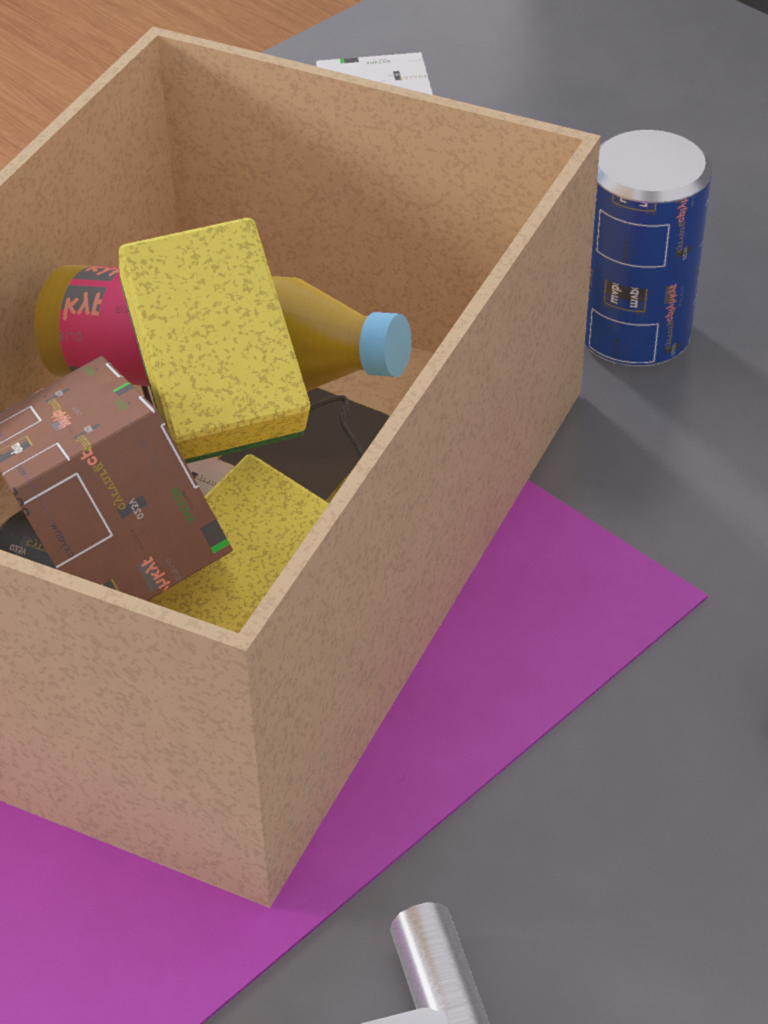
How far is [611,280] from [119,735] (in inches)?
16.39

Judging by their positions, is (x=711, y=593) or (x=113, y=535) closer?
(x=113, y=535)

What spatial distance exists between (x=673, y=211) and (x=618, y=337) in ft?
0.296

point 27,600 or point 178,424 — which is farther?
point 178,424

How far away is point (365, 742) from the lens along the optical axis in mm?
912

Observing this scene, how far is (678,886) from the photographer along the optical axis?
0.861 meters

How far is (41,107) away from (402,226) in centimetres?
167.9

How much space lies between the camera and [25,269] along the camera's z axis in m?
0.998

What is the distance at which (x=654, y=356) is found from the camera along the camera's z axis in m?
1.105

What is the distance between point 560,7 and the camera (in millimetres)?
1403

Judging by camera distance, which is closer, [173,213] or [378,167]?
[378,167]

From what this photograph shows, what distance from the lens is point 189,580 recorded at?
34.26 inches

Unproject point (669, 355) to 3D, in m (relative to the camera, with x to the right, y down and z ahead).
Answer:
(0.163, -0.089, 1.110)

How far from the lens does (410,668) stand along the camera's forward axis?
0.945 metres

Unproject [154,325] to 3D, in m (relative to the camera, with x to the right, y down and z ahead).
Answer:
(-0.103, -0.083, 0.869)

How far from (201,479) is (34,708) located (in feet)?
0.573

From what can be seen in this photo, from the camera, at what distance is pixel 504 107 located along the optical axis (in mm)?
1310
